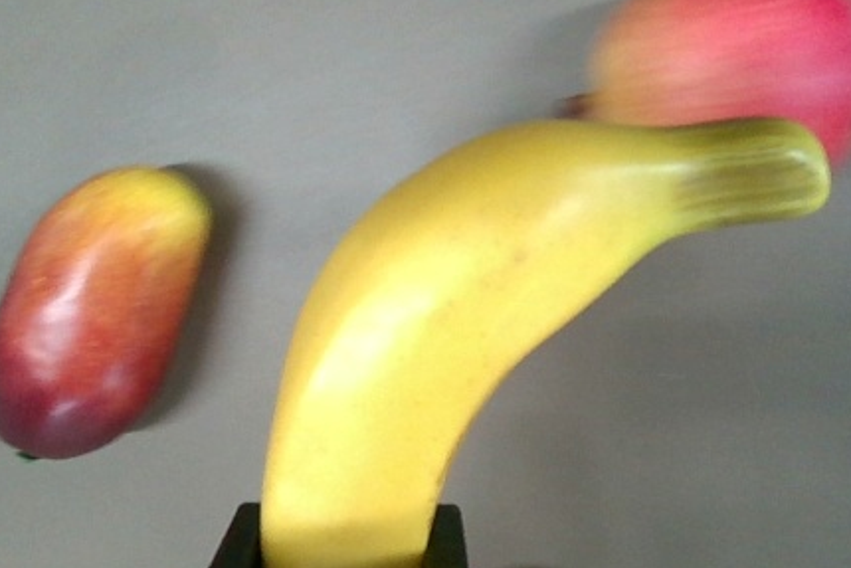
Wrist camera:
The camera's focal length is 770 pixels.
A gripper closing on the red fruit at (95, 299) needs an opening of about 61 mm.
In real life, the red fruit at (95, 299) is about 115 mm long.
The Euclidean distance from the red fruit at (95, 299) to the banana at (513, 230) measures 185 mm.
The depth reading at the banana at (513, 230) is 127 mm.
